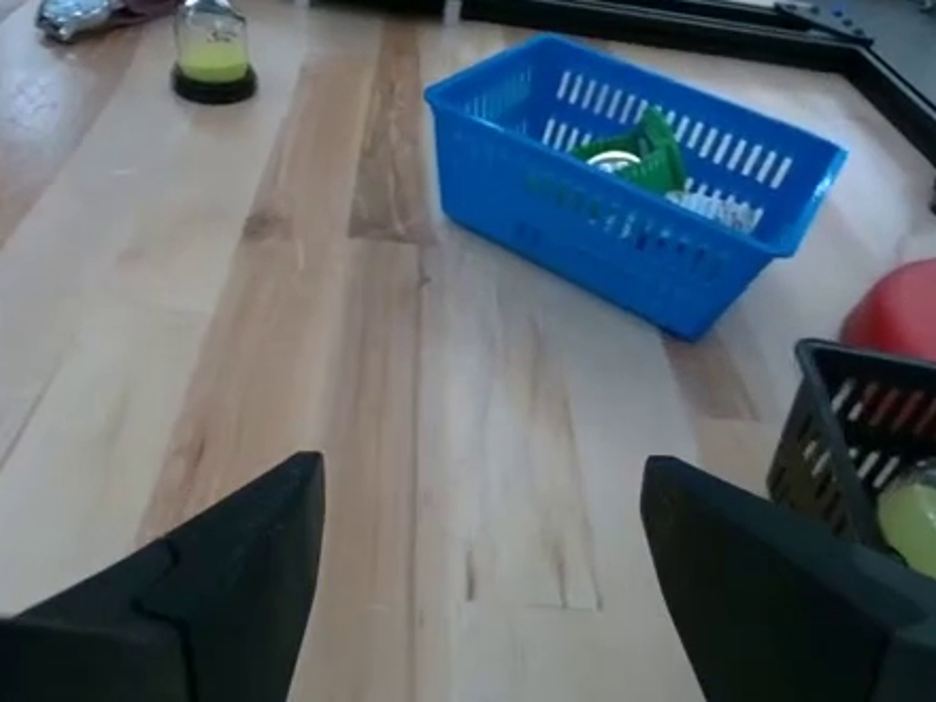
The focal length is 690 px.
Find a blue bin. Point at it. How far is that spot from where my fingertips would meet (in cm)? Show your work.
Where the fingertips would meet: at (487, 484), depth: about 10.9 cm
Blue bin: at (549, 96), depth: about 35.2 cm
Ahead = object depth - fingertip depth = 35.2 - 10.9 = 24.3 cm
Right of the fingertips: about 5.6 cm
Down from the fingertips: about -15.7 cm
Straight-line distance = sqrt(ahead^2 + right^2 + down^2) = sqrt(24.3^2 + 5.6^2 + (-15.7)^2) = 29.5 cm
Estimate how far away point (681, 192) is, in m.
0.29
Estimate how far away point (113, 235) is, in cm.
28.0
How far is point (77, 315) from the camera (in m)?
0.25
